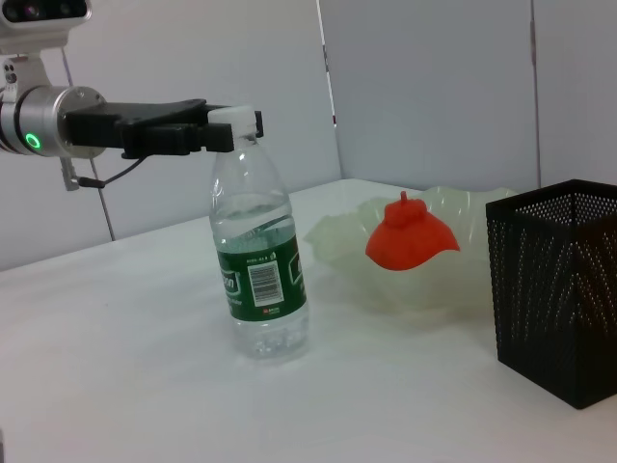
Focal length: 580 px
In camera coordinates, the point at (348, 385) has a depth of 39.1 centimetres.
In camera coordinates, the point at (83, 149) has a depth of 43.8 centimetres.
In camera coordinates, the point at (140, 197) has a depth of 88.7 centimetres.
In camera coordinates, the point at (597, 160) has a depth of 61.3 centimetres.
